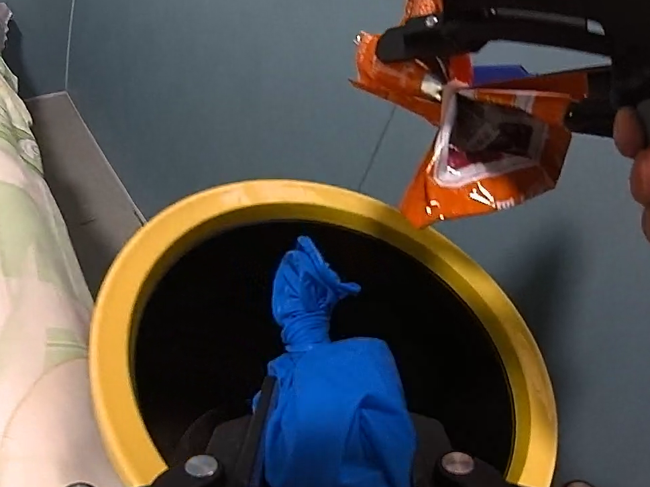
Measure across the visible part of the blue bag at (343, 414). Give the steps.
Physical size ≈ 3.3 cm
Opposite edges: (268, 411), (411, 417)
Size in pixels = √((411 − 268)² + (417 − 411)²) = 143 px
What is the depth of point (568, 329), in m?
0.340
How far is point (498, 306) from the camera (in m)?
0.277
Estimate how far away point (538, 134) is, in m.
0.146
